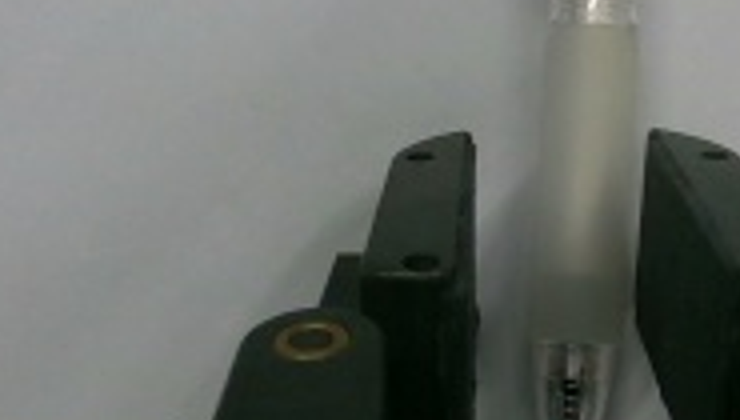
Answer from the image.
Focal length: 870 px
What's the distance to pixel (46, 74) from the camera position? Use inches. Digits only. 5.1
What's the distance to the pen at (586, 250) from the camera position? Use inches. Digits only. 4.0
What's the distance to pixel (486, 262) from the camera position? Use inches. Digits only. 4.3
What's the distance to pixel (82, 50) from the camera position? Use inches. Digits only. 5.1
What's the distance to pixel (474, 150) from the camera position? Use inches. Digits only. 4.3
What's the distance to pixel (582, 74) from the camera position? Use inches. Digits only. 4.2
